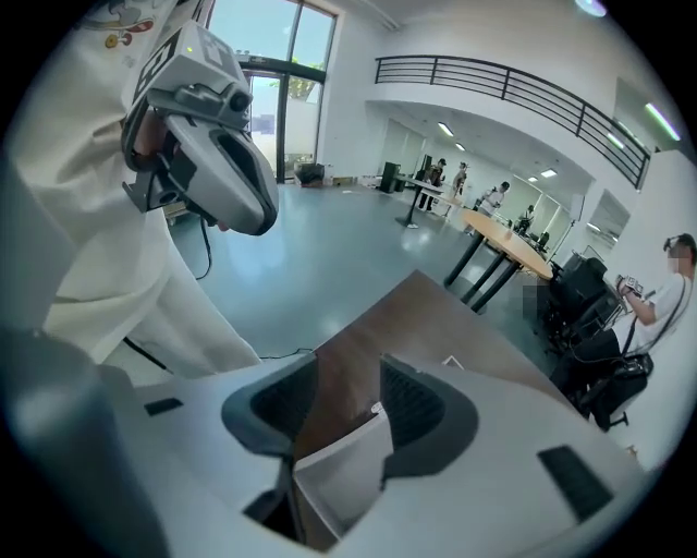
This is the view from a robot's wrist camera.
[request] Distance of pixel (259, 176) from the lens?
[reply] 0.10m
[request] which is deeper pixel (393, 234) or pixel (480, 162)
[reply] pixel (480, 162)
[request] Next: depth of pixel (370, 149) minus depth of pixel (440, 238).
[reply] 1.10m
